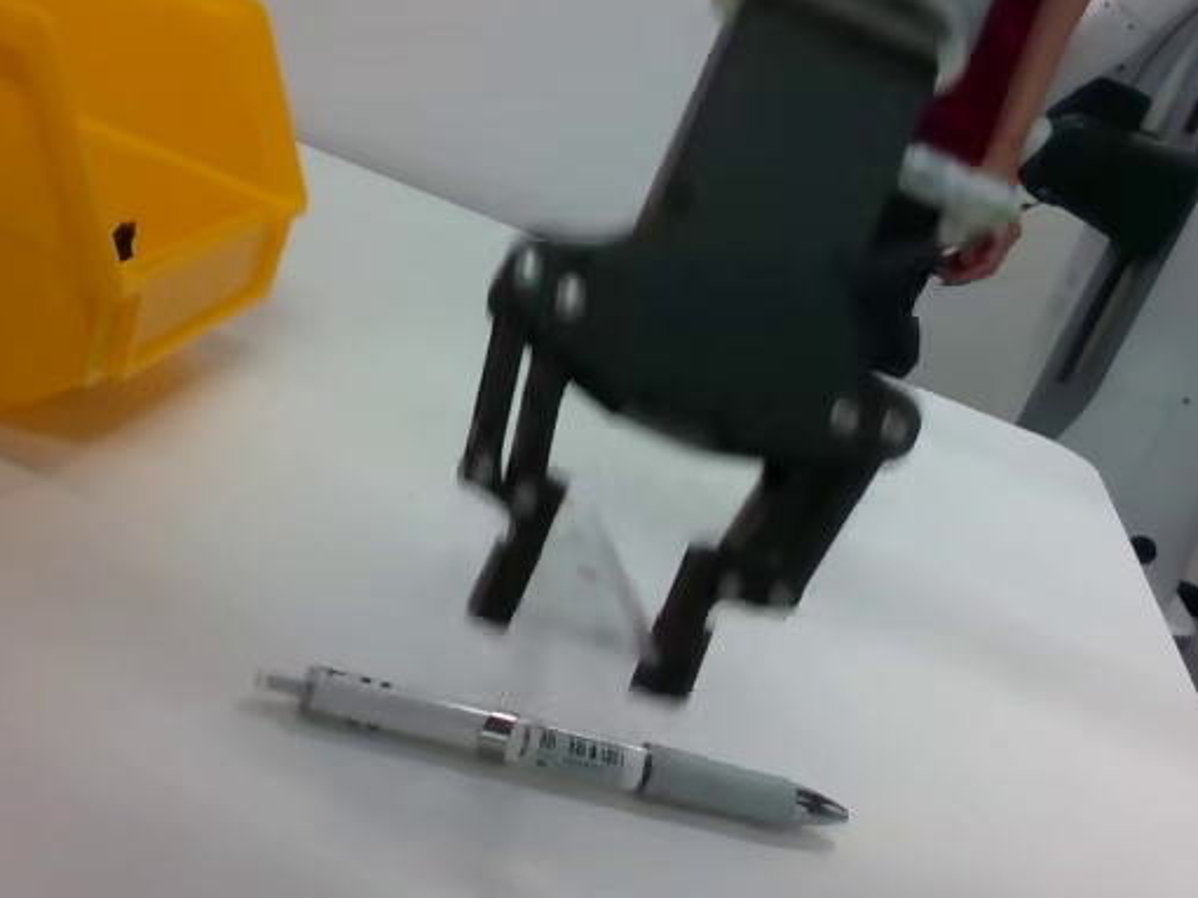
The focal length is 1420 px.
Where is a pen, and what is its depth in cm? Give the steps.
Position in the image: (657, 774)
Endpoints: (257, 675), (845, 820)
Size in pixels = √((845 - 257)² + (820 - 675)²) = 606 px
Physical size ≈ 14.9 cm
Distance = focal length · physical size / size in pixels = 1420 · 14.9 / 606 = 34.9 cm
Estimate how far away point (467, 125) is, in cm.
81.9
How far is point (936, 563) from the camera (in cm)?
54.5
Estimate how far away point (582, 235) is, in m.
0.825
